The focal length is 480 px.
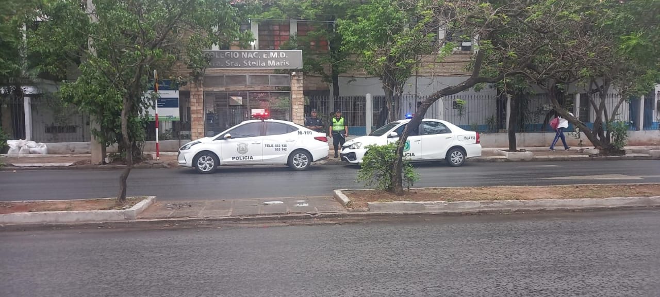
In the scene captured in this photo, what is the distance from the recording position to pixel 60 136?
2019 cm

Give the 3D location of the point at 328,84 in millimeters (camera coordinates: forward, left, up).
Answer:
(24922, 93, 3298)

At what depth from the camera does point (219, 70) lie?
21047 millimetres

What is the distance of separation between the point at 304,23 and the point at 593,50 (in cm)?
1572

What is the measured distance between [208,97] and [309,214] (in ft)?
46.6

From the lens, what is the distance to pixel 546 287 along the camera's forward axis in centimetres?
471

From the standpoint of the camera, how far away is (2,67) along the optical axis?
52.5 ft

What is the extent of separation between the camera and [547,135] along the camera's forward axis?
22453 millimetres

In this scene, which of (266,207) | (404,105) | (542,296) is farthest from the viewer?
(404,105)

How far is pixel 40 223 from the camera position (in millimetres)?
7508

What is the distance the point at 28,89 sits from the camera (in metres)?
20.0

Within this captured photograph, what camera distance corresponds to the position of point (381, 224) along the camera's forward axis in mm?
7543

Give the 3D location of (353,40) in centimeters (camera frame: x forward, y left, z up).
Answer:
(1838, -92, 411)

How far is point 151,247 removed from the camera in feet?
20.8

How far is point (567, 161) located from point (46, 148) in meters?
19.9

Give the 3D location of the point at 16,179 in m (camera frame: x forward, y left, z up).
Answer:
(12.84, 8.37, -0.83)

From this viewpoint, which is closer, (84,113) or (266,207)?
(266,207)

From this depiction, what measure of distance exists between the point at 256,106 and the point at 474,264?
16350mm

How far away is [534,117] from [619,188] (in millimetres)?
14679

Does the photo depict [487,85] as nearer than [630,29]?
No

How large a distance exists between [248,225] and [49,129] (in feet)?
53.9

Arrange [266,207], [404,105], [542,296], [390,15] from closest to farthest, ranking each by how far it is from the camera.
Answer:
1. [542,296]
2. [266,207]
3. [390,15]
4. [404,105]

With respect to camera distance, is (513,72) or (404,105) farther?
(404,105)
